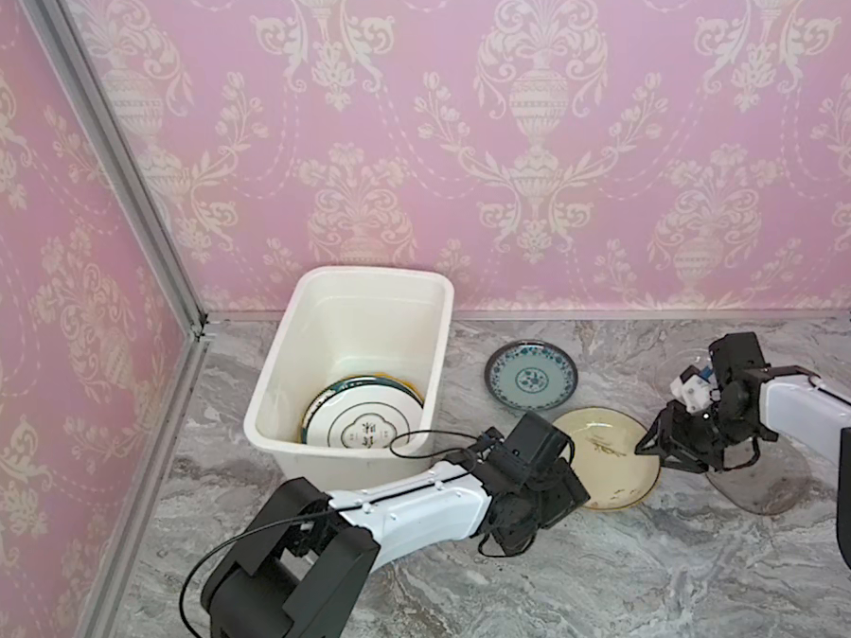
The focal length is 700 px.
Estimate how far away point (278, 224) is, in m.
1.125
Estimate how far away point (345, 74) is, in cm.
93.7
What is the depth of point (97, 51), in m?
0.915
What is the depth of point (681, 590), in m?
0.919
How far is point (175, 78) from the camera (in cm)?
94.3
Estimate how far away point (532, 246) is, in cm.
115.7
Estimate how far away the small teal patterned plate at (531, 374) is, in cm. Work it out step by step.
Actual size ≈ 15.1 cm
Opposite edges: (485, 374), (577, 374)
Size in pixels = 577 - 485 = 92 px
Depth = focal length · actual size / size in pixels = 700 · 15.1 / 92 = 114.9 cm
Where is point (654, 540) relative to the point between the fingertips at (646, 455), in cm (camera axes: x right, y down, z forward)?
0.1, 11.2, -5.2
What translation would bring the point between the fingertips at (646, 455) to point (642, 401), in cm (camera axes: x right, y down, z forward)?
1.5, -7.6, 10.0
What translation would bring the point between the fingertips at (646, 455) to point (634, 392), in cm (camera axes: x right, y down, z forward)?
0.5, -9.1, 10.8
